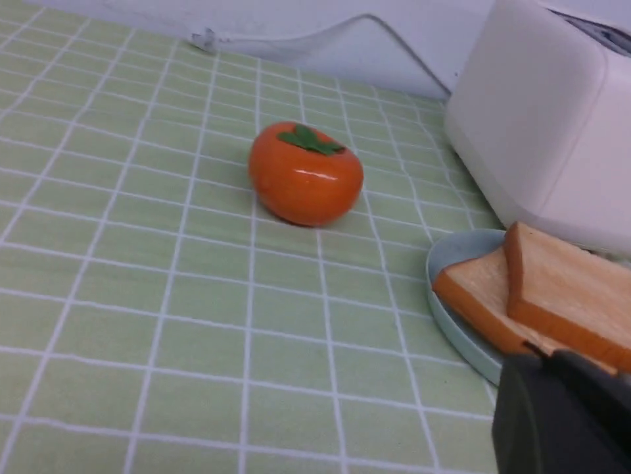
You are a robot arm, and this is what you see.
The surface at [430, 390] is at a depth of 33.0 cm.
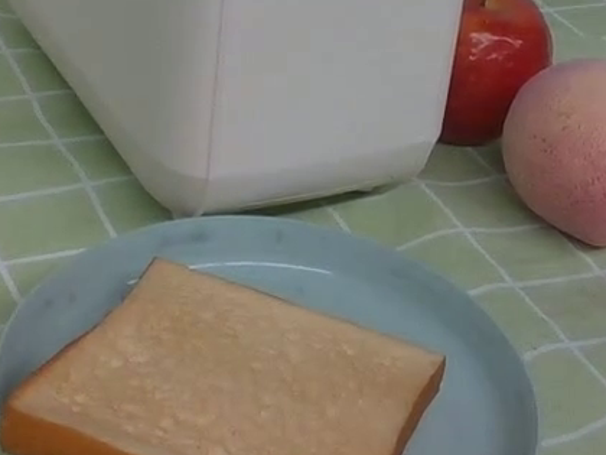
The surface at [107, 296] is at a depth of 48.5 cm.
